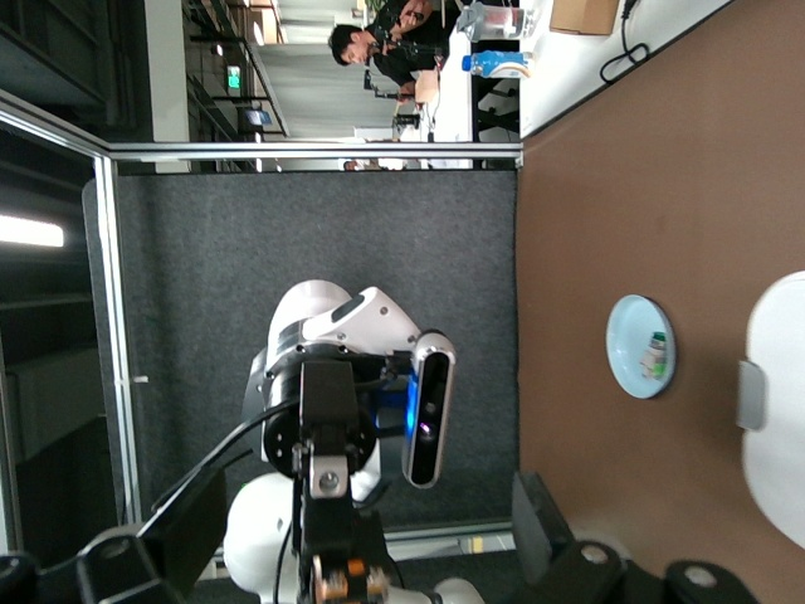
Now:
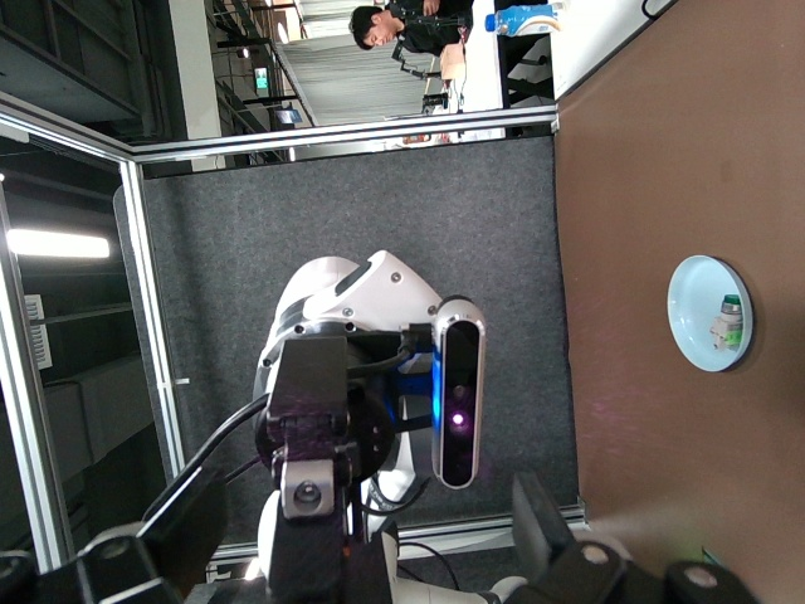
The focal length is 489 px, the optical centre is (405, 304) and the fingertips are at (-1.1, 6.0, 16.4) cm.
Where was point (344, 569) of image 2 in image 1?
[355, 534]
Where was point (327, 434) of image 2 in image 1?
[343, 438]
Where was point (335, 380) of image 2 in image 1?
[348, 397]
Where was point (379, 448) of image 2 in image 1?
[363, 451]
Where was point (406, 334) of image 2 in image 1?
[391, 358]
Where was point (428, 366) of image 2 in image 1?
[404, 385]
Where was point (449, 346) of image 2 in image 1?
[426, 371]
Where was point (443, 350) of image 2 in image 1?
[420, 374]
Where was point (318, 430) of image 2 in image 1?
[337, 434]
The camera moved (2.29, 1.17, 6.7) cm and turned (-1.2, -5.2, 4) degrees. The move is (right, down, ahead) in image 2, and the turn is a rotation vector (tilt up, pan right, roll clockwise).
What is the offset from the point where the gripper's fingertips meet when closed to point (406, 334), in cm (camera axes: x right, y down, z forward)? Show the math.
Match in image 1: (391, 358)
Lens distortion: small
Without the rotation = (391, 358) rotated by (1.2, 5.2, -4) degrees = (439, 347)
Parallax in x = 439 − 406 = 33 px
Pixels from centre = 439 − 405 = 34 px
Depth = (focal length × move right − pixels from centre × move ahead) / parallax = (489 × 2.29 − 34 × 6.7) / 33 = (1119.81 − 227.8) / 33 = 892.01 / 33 = 27.0 cm
Right of the camera = (x − centre x) × depth / focal length = (406 − 405) × 27.0 / 489 = 0.1 cm
Down from the camera = (y − centre y) × depth / focal length = (334 − 304) × 27.0 / 489 = 1.7 cm
From the fingertips = (right, down, depth) − fingertips = (0.1, 1.7, 27.0) − (-1.1, 6.0, 16.4) = (1.2, -4.3, 10.6) cm
Would the fingertips close on that exact spot? no
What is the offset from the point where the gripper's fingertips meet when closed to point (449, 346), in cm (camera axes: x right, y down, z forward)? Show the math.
Match in image 1: (426, 371)
Lens distortion: small
Without the rotation = (426, 371) rotated by (1.2, 5.2, -4) degrees = (475, 358)
Parallax in x = 475 − 449 = 26 px
Pixels from centre = 475 − 405 = 70 px
Depth = (focal length × move right − pixels from centre × move ahead) / parallax = (489 × 2.29 − 70 × 6.7) / 26 = (1119.81 − 469) / 26 = 650.81 / 26 = 25.0 cm
Right of the camera = (x − centre x) × depth / focal length = (449 − 405) × 25.0 / 489 = 2.2 cm
Down from the camera = (y − centre y) × depth / focal length = (346 − 304) × 25.0 / 489 = 2.1 cm
From the fingertips = (right, down, depth) − fingertips = (2.2, 2.1, 25.0) − (-1.1, 6.0, 16.4) = (3.3, -3.9, 8.6) cm
Would the fingertips close on that exact spot? no
